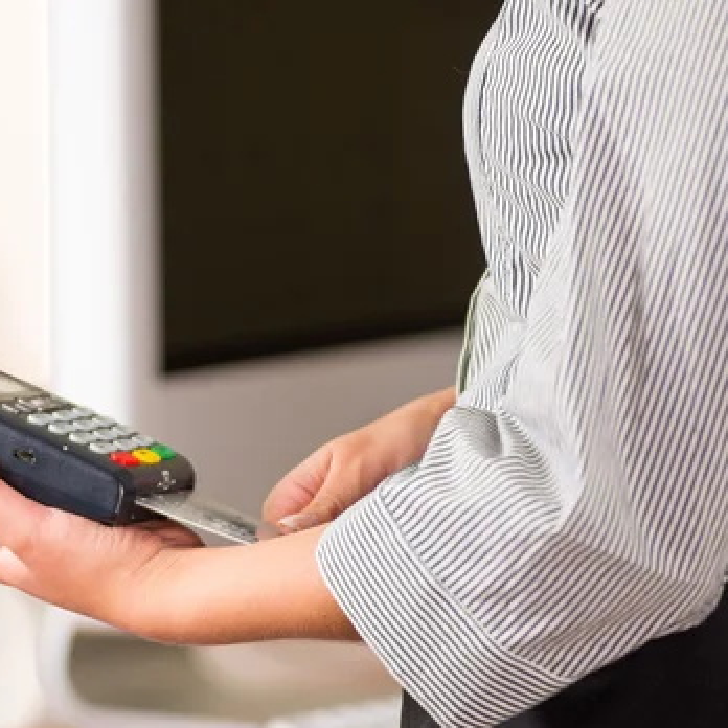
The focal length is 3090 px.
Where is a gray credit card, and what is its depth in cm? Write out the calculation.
Position in the image: (208, 517)
Endpoints: (137, 498), (279, 534)
Span in the image = √((279 - 137)² + (534 - 498)²) = 146 px
True span ≈ 6.0 cm
Distance from the camera = focal length · true span / span in the image = 3090 · 6.0 / 146 = 127.0 cm
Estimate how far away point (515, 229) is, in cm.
122.5
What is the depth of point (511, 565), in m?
1.14
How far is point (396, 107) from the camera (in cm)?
203.4
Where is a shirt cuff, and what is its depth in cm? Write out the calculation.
Position in the image: (423, 626)
Endpoints: (331, 524), (509, 716)
Span in the image = √((509 - 331)² + (716 - 524)²) = 262 px
True span ≈ 9.9 cm
Distance from the camera = focal length · true span / span in the image = 3090 · 9.9 / 262 = 116.8 cm
